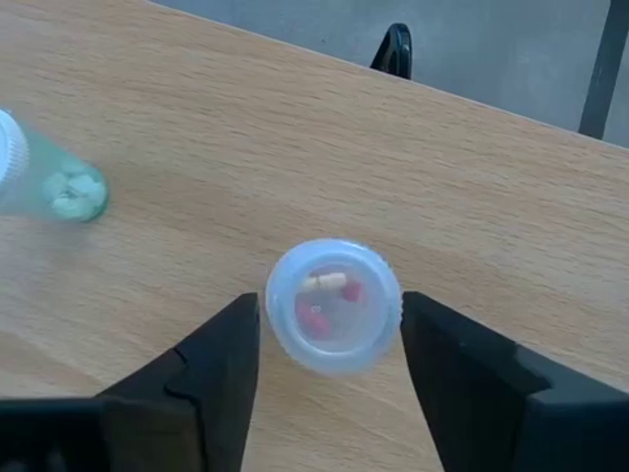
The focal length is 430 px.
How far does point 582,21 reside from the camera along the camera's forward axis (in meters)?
1.180

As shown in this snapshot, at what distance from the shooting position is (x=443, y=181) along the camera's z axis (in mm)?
170

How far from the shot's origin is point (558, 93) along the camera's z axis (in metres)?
1.145

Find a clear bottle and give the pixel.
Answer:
(333, 304)

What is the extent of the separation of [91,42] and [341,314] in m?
0.145

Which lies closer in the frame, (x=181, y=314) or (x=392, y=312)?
(x=392, y=312)

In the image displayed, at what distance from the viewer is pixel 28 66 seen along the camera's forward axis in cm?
15.8

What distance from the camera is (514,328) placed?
16.7 centimetres

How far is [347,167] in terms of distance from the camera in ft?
0.549

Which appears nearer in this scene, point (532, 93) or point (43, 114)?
point (43, 114)

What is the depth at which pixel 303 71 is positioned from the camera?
0.168m

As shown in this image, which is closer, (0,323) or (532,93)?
(0,323)

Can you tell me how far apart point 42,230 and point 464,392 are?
0.154 metres

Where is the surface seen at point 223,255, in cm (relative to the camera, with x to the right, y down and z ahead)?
(-3.5, 0.7, 16.0)

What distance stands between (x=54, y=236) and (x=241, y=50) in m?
0.102

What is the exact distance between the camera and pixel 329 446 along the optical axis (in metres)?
0.155

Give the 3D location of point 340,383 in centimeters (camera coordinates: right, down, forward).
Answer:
(0.9, 5.5, 15.7)

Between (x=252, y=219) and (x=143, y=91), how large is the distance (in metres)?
0.066
